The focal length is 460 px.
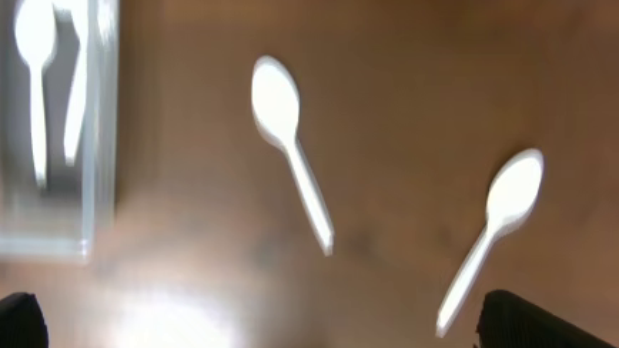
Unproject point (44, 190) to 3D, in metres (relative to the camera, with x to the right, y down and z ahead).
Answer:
(-0.239, 0.015, 0.392)

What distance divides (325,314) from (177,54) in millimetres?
270

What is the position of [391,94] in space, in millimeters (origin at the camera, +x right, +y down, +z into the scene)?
(71, -71, 422)

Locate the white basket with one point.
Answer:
[103,119]

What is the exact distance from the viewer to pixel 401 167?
42.6 centimetres

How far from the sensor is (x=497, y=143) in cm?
43.4

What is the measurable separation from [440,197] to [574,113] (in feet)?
0.461

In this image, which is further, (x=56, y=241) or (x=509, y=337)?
(x=56, y=241)

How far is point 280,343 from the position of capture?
0.424m

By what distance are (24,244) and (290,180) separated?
0.221 m

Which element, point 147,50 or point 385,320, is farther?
point 385,320

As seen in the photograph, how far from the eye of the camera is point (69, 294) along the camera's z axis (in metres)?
0.402

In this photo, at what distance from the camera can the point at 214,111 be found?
40.7 centimetres

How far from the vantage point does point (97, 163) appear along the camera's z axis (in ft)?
1.190

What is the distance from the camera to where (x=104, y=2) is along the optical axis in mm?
383

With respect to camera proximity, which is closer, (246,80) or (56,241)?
(56,241)

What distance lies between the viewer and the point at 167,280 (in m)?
0.411

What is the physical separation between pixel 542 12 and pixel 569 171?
144 millimetres
